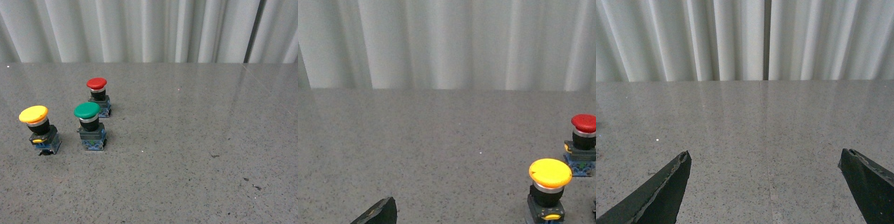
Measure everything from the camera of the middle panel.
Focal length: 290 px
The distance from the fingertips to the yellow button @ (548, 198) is 17.1 centimetres.
